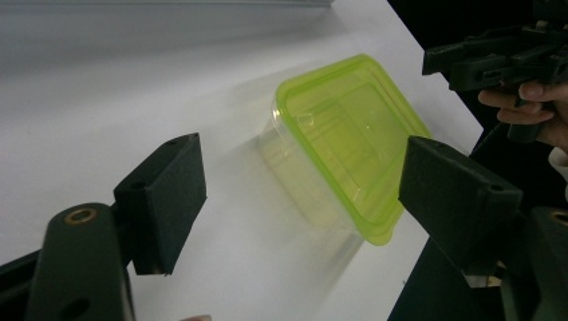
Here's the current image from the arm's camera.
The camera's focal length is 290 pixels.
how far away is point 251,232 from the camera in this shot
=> 17.7 centimetres.
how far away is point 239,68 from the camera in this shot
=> 23.2 centimetres.
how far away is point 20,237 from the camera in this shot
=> 11.8 centimetres.
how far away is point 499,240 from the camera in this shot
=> 7.3 centimetres.
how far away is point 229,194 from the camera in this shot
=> 18.0 centimetres.
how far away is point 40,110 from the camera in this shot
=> 14.1 centimetres.
